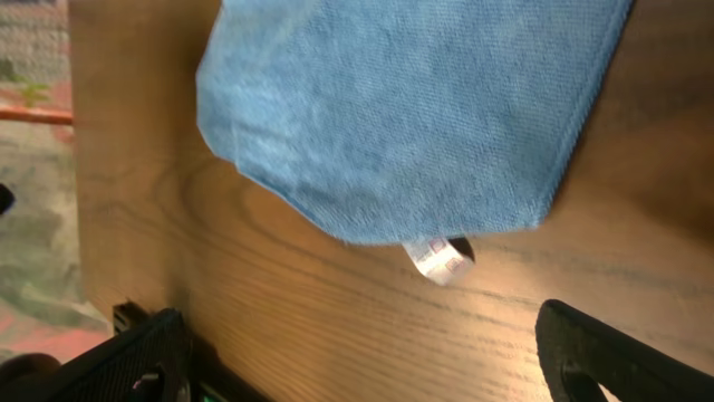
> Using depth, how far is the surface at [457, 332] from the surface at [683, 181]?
11 cm
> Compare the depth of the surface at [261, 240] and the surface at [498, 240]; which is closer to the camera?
the surface at [498, 240]
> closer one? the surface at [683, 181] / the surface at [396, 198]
the surface at [683, 181]
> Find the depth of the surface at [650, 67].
12 cm
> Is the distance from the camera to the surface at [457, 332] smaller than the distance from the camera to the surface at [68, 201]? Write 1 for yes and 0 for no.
1
